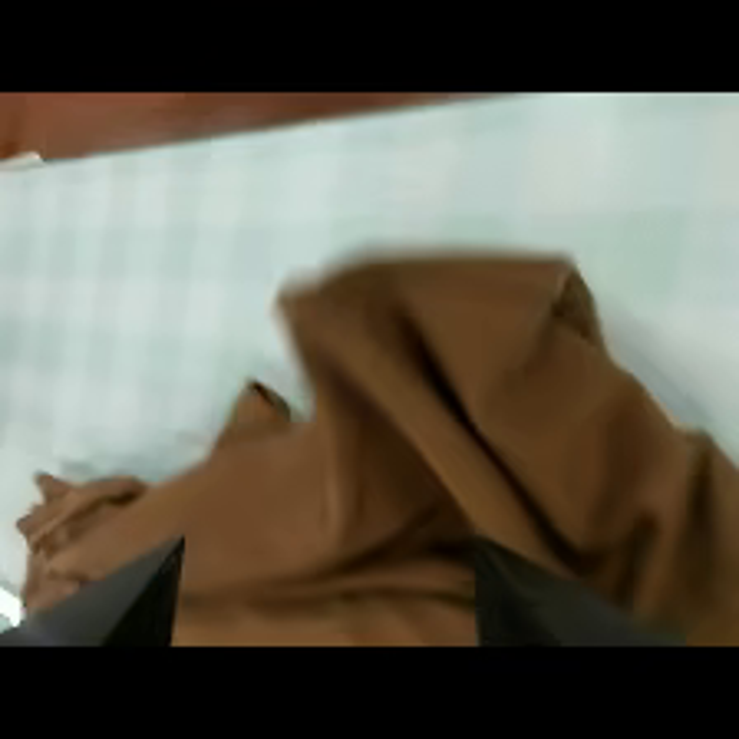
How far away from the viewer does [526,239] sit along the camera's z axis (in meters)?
0.346

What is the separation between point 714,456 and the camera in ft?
0.928

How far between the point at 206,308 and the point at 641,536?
31.3cm

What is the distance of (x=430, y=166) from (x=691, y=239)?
5.37 inches

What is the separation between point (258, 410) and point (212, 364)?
0.062m

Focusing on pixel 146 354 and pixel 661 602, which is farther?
pixel 146 354

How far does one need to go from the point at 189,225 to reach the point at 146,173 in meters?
0.071

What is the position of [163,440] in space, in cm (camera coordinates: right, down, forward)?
(-11.0, 2.1, 52.9)

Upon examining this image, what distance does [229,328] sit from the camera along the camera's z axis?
48.4 centimetres

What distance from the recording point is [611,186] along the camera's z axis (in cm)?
32.1

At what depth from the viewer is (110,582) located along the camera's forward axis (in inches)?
6.31

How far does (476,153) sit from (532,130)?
1.14 inches

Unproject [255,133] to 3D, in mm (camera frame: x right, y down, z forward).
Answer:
(-41, -174, 475)

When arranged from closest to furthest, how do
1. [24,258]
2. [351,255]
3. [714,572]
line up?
1. [714,572]
2. [351,255]
3. [24,258]

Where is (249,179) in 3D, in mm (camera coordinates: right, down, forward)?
(-45, -146, 477)

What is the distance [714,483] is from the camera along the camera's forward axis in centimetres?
28.2

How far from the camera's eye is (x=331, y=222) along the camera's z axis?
427 mm

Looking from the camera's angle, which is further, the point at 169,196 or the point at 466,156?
the point at 169,196

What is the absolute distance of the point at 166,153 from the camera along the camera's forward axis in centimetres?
53.9

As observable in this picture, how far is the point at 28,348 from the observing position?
0.669 metres

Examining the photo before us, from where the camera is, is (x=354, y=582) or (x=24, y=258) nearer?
(x=354, y=582)

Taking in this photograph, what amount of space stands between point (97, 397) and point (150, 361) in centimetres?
7.4

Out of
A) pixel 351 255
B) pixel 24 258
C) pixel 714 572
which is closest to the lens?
pixel 714 572
